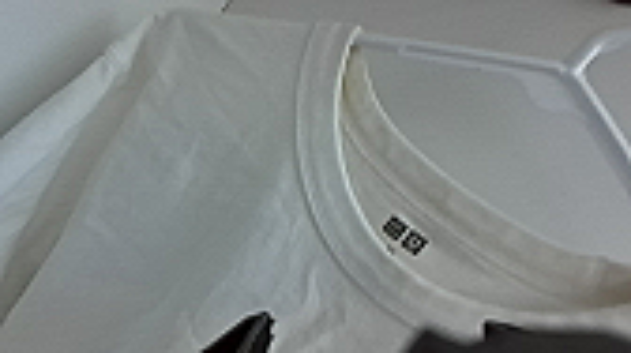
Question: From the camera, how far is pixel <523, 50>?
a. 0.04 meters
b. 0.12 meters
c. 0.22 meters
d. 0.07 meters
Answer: c. 0.22 meters

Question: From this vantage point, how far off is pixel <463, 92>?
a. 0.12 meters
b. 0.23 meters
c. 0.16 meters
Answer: b. 0.23 meters

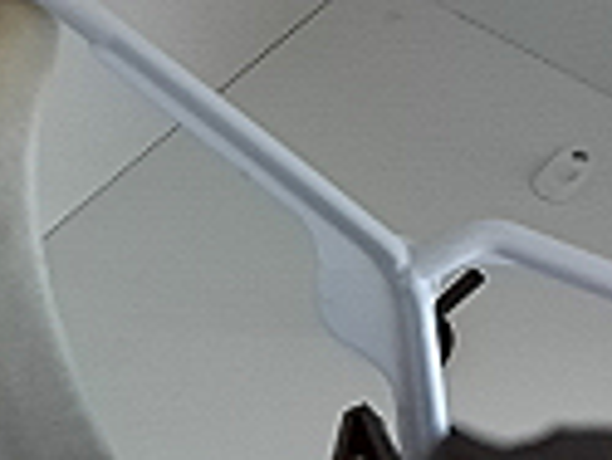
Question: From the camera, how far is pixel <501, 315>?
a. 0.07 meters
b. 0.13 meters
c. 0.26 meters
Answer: c. 0.26 meters

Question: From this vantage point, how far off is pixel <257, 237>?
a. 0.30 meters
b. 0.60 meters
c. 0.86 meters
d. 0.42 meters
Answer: a. 0.30 meters

